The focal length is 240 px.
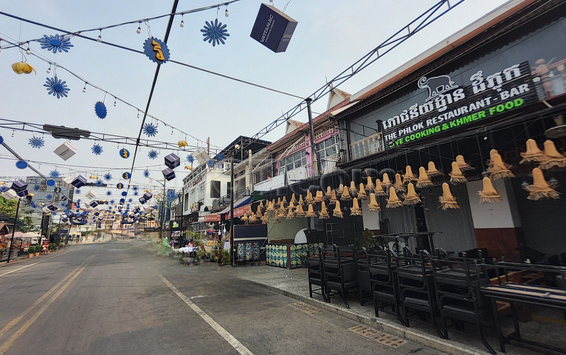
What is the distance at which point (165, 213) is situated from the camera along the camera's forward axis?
60763 mm

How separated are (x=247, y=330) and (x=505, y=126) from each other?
7.91 metres

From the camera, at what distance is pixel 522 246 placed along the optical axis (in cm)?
672

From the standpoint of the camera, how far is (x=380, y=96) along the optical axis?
1186 cm

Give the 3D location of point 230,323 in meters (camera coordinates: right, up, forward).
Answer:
(-1.23, -3.41, 5.68)

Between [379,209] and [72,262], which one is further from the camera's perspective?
[72,262]

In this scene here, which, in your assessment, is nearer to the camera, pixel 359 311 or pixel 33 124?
pixel 359 311

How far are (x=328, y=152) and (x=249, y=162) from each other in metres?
11.1

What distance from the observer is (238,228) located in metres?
16.0

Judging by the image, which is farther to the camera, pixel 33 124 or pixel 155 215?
pixel 155 215

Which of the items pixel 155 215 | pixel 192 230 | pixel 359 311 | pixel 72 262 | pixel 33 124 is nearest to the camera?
pixel 359 311

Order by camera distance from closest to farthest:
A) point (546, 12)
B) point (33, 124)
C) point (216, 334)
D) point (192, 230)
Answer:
1. point (216, 334)
2. point (546, 12)
3. point (33, 124)
4. point (192, 230)

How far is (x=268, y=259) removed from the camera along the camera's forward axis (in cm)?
1552

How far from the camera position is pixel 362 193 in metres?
8.82

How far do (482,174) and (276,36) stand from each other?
20.5ft

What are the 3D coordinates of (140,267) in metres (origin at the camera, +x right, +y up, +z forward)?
(-9.29, -5.86, 15.90)

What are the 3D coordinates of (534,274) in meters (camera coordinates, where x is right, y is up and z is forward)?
(5.98, -2.31, 5.73)

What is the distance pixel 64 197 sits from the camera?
911 inches

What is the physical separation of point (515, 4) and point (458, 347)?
34.2ft

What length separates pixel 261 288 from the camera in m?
9.47

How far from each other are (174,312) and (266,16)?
766 centimetres

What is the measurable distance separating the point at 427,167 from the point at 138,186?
26.8 m

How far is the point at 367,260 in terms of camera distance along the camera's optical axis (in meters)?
5.93
